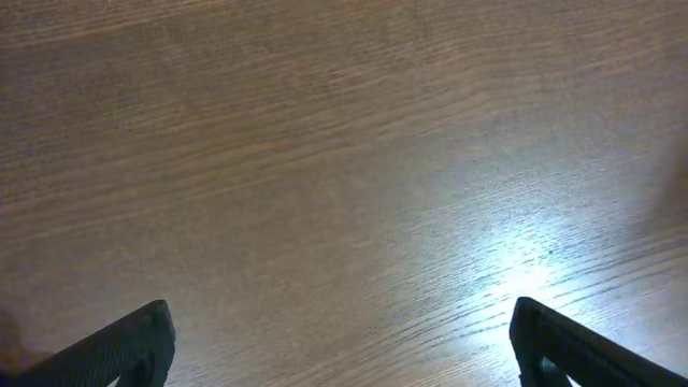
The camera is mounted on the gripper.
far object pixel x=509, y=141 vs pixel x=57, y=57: Pixel x=509, y=141
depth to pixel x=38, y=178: 7.7 inches
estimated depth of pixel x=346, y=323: 9.6 inches
